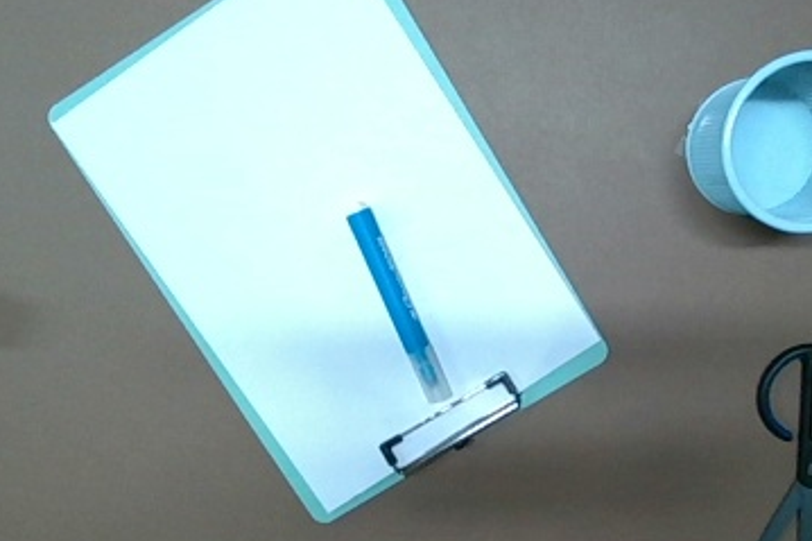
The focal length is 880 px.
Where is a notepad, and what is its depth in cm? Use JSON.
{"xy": [295, 105], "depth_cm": 53.0}
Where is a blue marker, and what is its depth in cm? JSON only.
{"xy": [365, 225], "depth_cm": 52.8}
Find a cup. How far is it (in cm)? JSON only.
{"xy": [792, 146], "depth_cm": 52.8}
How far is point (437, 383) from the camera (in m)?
0.555
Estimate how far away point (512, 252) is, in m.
0.545
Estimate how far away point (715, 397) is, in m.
0.562
